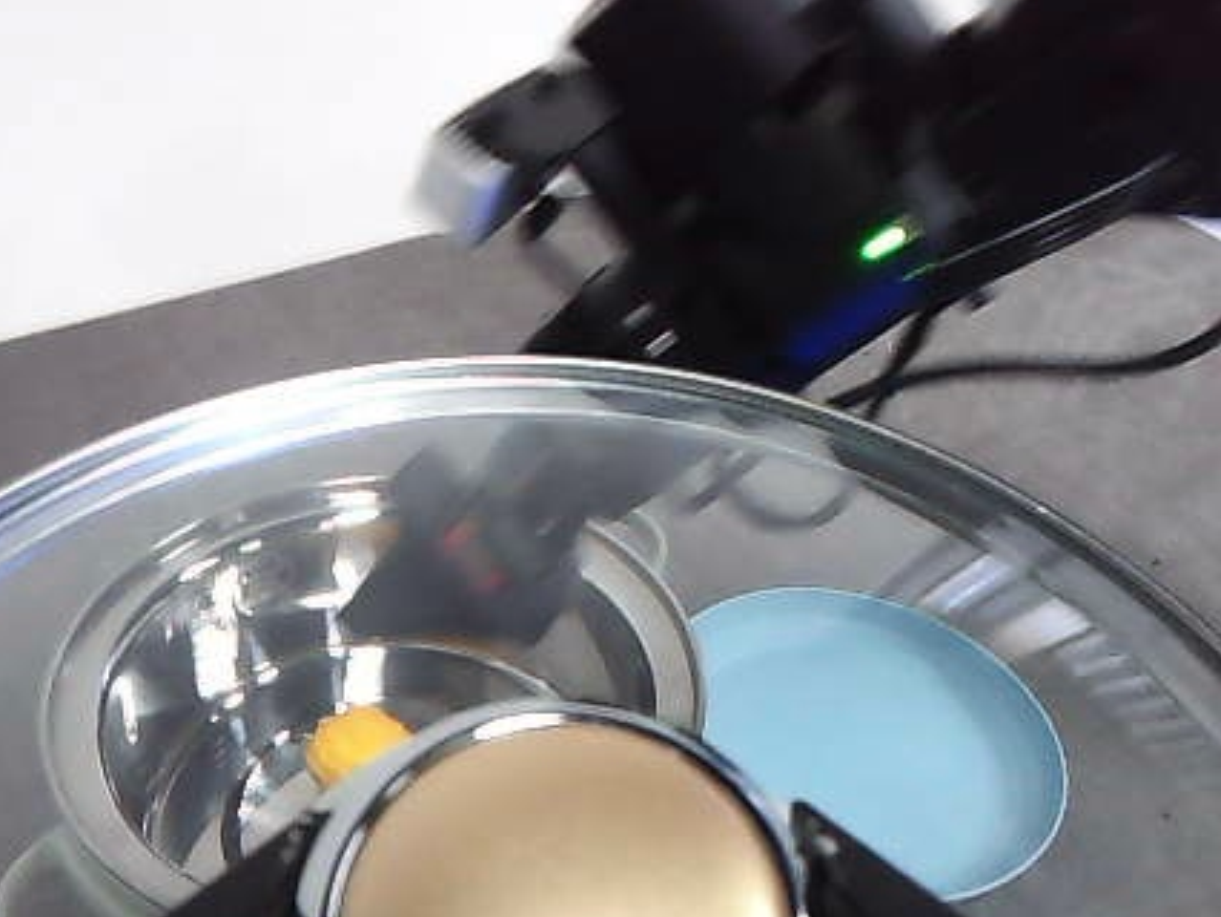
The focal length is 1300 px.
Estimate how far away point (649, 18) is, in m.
0.300
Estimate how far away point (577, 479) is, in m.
0.215
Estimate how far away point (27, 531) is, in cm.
19.0
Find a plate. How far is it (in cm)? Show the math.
Pixel: (852, 700)
Opposite edges: (702, 613), (1057, 830)
Size in pixels = √((1057 − 702)² + (830 − 613)²) = 416 px
Physical size ≈ 20.1 cm
Depth = focal length × physical size ÷ size in pixels = 1300 × 20.1 ÷ 416 = 62.8 cm
